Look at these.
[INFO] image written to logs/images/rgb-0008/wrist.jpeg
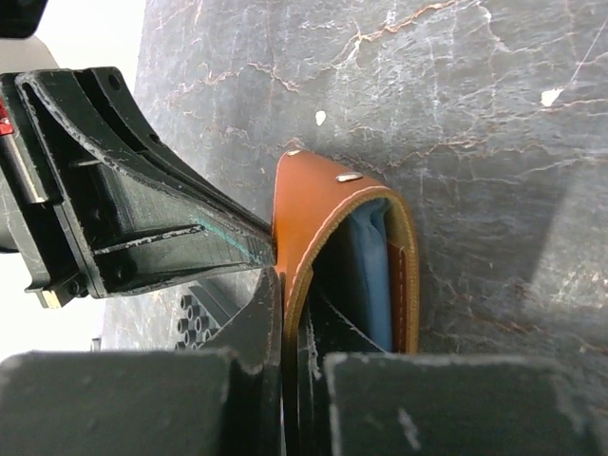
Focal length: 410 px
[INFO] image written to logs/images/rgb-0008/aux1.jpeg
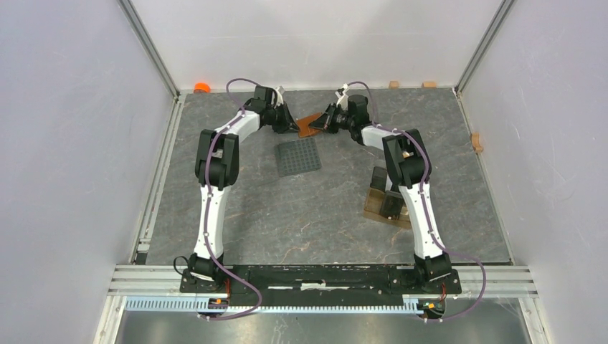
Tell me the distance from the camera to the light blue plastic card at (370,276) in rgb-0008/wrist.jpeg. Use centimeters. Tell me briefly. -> Looks like 10.6 cm.
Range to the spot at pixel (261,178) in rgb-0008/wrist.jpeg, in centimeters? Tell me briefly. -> About 22.6 cm from the camera.
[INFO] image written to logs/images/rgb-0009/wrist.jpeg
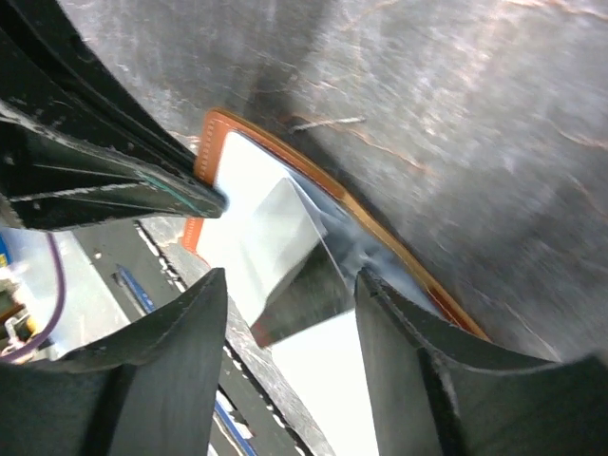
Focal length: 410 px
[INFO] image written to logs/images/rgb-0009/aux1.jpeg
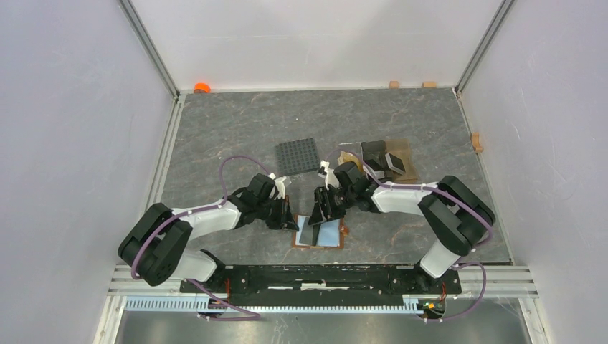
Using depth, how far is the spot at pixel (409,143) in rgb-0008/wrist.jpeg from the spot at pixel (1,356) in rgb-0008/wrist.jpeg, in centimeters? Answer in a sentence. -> They're about 84.5 cm apart.
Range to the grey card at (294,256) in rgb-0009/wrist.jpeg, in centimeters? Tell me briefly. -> 16.4 cm.
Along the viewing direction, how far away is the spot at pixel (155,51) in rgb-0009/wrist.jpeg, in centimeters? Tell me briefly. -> Looks like 20.4 cm.
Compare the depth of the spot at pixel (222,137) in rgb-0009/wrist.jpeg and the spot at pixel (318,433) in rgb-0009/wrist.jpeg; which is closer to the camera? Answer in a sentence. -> The closer one is the spot at pixel (222,137) in rgb-0009/wrist.jpeg.
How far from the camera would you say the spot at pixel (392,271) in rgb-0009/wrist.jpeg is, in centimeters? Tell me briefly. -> 14.1 cm from the camera.
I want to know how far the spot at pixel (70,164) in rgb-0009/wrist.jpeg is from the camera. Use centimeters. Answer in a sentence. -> It's roughly 15.1 cm from the lens.
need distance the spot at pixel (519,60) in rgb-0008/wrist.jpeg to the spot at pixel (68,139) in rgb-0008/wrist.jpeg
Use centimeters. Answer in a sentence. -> My estimate is 16.5 cm.
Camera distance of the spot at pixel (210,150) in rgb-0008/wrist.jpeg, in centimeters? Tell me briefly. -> Roughly 29.4 cm from the viewpoint.
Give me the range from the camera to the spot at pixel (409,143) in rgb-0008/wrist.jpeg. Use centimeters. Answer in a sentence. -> It's about 13.8 cm away.
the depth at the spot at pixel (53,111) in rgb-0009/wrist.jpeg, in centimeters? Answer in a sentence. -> The camera is 12.3 cm from the spot at pixel (53,111) in rgb-0009/wrist.jpeg.
